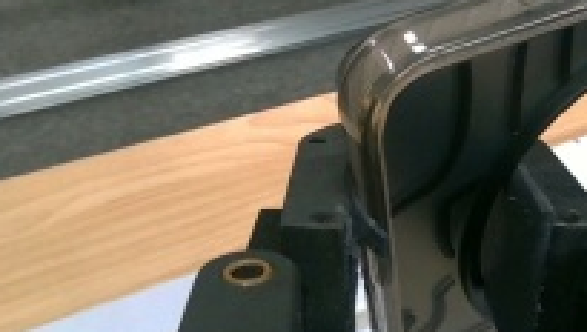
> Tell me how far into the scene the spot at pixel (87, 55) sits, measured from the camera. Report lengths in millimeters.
around 1352mm
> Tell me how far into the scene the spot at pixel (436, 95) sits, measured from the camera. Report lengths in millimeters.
around 79mm
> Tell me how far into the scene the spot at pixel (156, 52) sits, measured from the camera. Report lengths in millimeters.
around 1341mm
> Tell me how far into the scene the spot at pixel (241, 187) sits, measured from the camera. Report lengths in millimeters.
around 383mm
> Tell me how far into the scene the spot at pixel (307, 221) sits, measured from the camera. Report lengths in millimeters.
around 81mm
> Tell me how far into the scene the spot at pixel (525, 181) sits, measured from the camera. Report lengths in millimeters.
around 84mm
